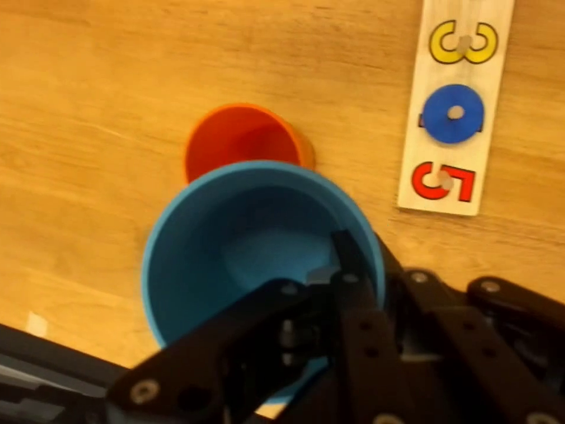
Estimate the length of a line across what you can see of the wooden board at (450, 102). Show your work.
Physical size ≈ 5.5 cm
Opposite edges: (410, 97), (496, 109)
Apparent size = √((496 - 410)² + (109 - 97)²) = 87 px
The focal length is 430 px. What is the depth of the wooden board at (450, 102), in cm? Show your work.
Depth = focal length × physical size / apparent size = 430 × 5.5 / 87 = 27.2 cm
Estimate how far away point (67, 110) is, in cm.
38.7
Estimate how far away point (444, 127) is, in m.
0.286
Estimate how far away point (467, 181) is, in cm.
29.5
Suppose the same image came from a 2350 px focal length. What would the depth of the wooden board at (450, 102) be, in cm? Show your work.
Depth = focal length × physical size / apparent size = 2350 × 5.5 / 87 = 148.6 cm
